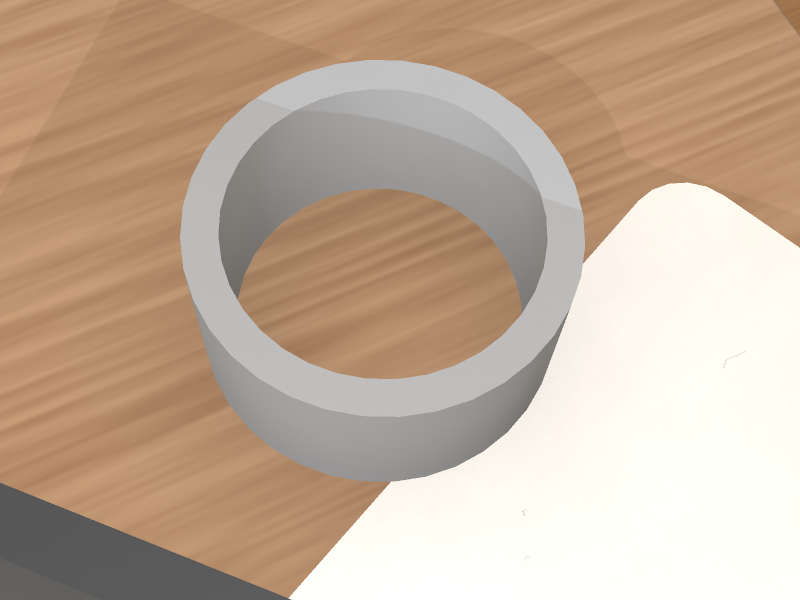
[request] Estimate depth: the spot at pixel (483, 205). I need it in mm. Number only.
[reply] 329
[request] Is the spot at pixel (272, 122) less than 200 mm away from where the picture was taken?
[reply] Nope.
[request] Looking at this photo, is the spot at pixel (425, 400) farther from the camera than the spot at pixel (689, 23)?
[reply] Nope.
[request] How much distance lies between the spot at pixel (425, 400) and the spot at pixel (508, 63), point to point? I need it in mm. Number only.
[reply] 137
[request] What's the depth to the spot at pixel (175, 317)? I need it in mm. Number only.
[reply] 326
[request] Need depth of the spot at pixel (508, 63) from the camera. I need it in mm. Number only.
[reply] 364
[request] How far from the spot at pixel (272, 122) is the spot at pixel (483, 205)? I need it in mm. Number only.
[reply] 65
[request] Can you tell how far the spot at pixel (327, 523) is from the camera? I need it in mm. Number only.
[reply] 304
